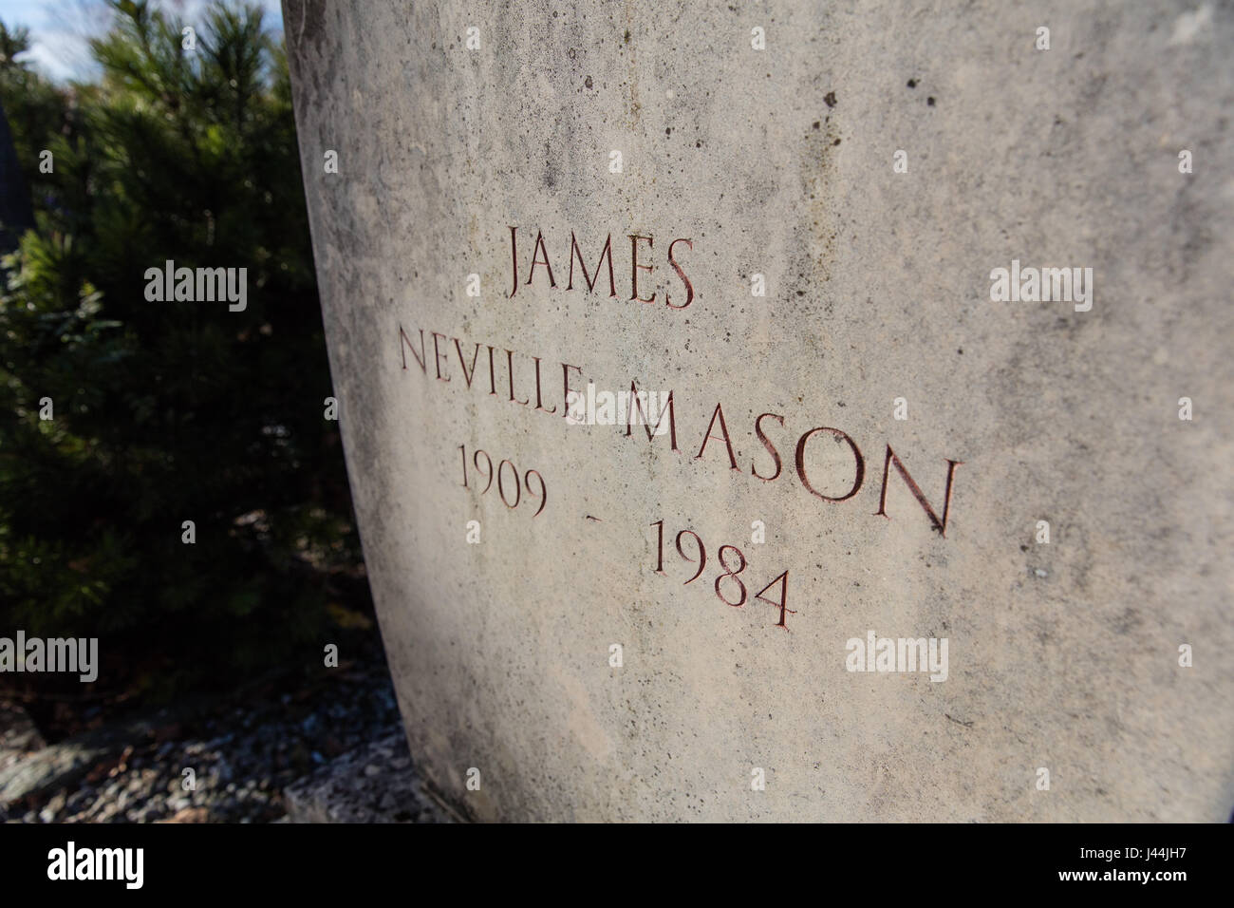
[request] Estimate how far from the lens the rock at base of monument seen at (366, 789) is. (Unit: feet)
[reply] 4.8 feet.
